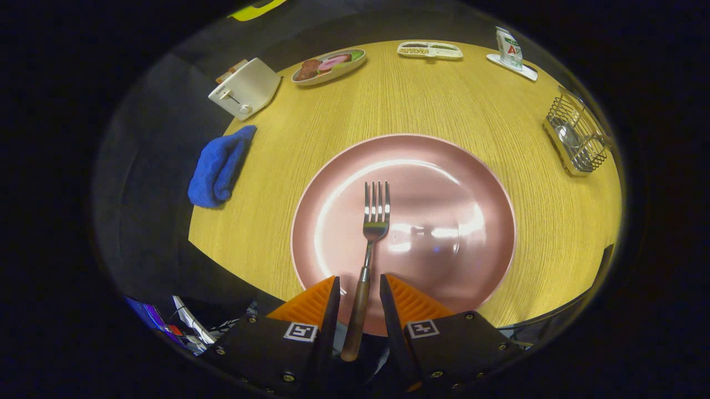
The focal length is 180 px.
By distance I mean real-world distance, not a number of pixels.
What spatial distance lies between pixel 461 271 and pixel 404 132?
18.0 cm

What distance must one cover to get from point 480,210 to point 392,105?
191 mm

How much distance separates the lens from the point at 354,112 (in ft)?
0.75

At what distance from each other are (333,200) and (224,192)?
0.22m

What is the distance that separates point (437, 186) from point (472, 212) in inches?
1.68

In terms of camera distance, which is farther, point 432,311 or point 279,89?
point 279,89

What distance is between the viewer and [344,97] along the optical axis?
0.25 metres

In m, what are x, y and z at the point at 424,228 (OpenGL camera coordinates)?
(0.057, -0.026, -0.148)

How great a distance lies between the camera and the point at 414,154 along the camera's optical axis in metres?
0.16

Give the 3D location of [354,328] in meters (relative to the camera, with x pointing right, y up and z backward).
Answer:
(-0.004, -0.107, -0.099)

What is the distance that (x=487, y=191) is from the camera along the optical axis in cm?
12.5

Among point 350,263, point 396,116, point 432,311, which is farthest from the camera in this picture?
point 396,116

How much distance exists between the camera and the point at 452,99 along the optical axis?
0.599 ft

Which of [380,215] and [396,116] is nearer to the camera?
[380,215]

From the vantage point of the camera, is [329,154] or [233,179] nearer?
[329,154]

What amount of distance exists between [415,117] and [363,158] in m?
0.10

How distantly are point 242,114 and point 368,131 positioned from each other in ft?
1.14

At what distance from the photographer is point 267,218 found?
0.22 meters

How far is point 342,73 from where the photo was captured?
0.865 feet

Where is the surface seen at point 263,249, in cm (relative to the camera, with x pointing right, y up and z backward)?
(-12.8, -7.2, -20.4)

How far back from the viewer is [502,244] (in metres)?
0.11

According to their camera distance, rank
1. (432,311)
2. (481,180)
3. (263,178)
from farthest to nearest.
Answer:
(263,178), (481,180), (432,311)

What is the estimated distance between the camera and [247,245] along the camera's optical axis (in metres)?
0.22
